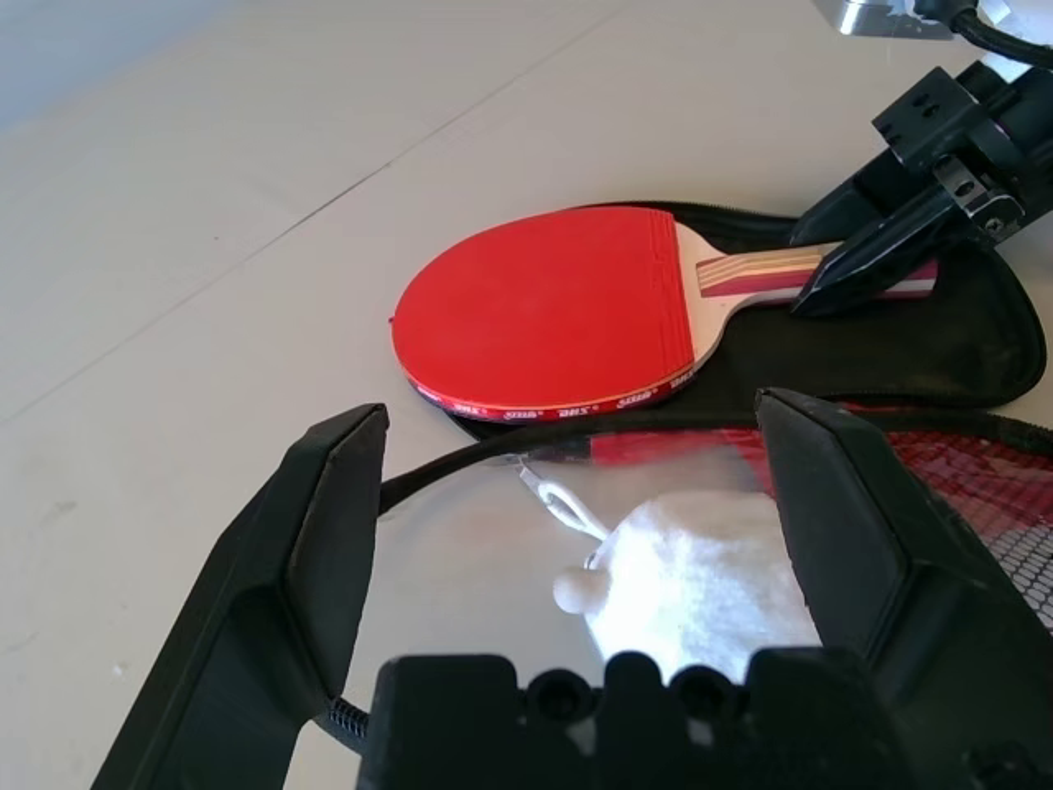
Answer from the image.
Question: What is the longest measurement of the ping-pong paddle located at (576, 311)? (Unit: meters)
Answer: 0.200

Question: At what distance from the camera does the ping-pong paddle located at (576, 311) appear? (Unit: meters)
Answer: 0.314

